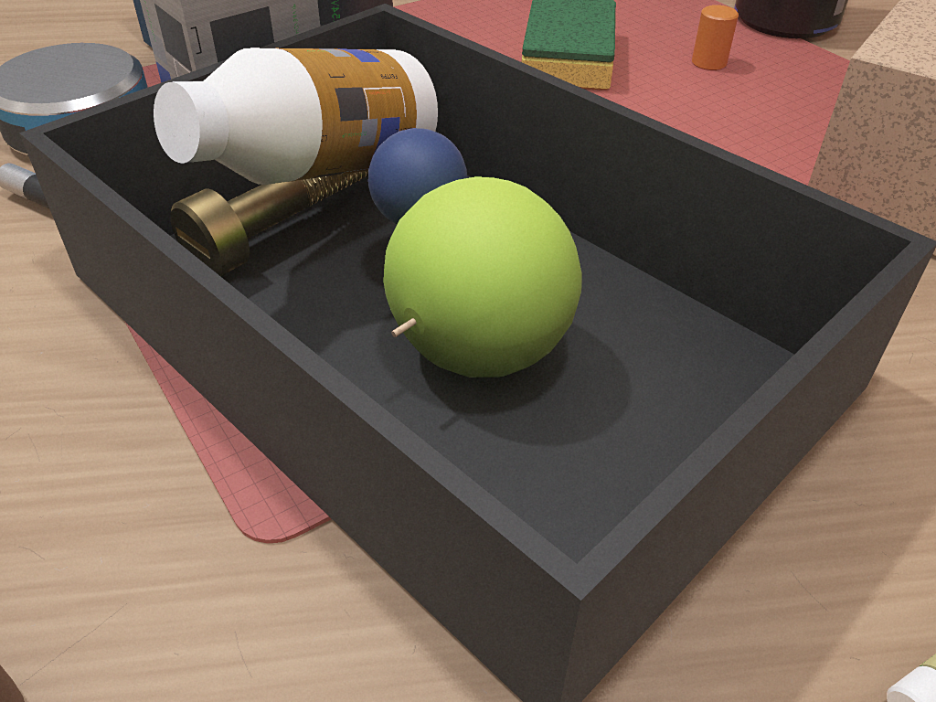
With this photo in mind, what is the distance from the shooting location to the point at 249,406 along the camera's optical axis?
0.302 m

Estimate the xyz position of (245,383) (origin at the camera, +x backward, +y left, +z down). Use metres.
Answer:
(-0.293, 0.078, 0.011)

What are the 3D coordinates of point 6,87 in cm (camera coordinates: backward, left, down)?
(-45.9, 25.4, -14.5)

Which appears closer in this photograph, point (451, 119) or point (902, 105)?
point (902, 105)

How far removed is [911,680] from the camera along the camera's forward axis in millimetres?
246

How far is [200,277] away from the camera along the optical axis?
27.8 centimetres

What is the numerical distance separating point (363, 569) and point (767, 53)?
0.478 m

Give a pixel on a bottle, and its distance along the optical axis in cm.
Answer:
(295,111), 32.9 cm

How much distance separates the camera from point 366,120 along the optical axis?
1.177ft

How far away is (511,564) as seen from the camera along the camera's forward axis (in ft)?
0.690

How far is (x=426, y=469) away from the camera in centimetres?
22.1

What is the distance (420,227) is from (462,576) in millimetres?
129

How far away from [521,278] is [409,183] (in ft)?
0.250

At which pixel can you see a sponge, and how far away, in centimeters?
(572, 40), 53.5 centimeters

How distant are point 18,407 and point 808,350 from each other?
0.984ft

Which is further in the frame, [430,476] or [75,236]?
[75,236]

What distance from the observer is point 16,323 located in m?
0.375

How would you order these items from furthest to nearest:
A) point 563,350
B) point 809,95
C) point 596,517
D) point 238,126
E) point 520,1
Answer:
point 520,1
point 809,95
point 563,350
point 238,126
point 596,517

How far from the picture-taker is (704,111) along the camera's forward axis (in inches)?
20.51
